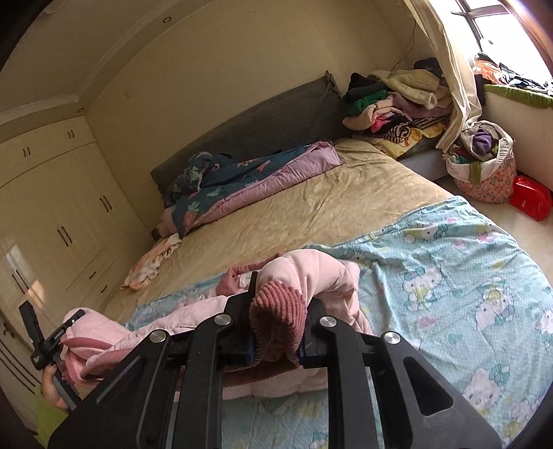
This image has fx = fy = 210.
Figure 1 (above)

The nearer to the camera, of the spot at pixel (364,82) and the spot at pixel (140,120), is the spot at pixel (364,82).
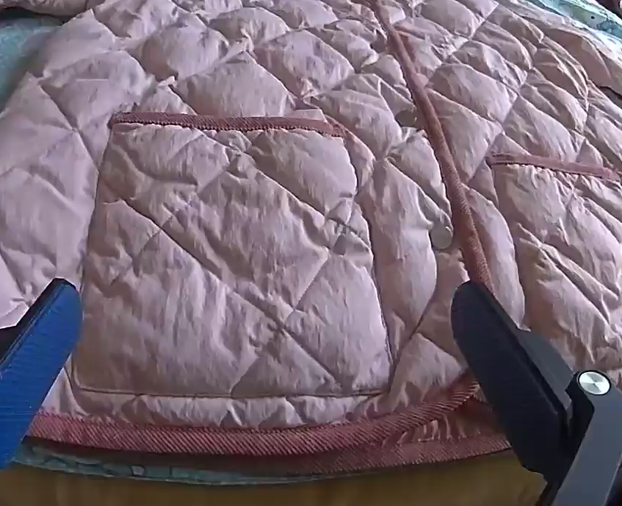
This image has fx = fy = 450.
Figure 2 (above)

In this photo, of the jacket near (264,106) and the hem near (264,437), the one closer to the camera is the hem.
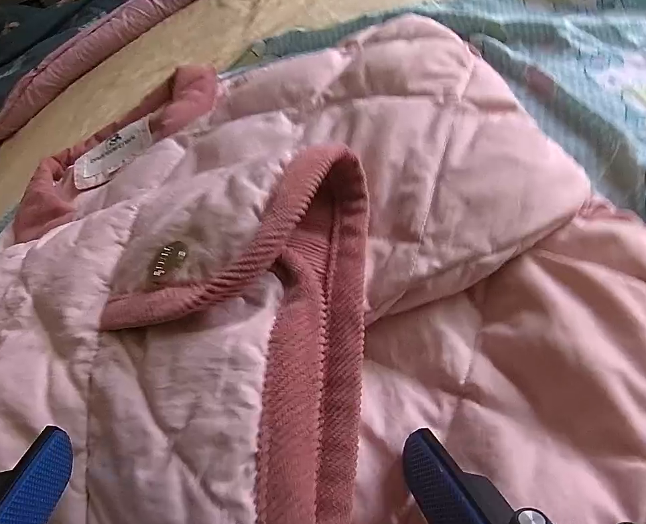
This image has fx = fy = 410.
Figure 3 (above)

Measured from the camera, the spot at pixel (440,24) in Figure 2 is 0.40m away.
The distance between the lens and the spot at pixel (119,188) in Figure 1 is 2.32m.
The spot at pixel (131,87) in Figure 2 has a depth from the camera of 0.26m.
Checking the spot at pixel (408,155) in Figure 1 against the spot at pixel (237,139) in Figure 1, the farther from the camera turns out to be the spot at pixel (237,139) in Figure 1.
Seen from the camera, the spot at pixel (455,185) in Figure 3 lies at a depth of 0.14m.
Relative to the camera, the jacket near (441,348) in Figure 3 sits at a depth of 0.13m.
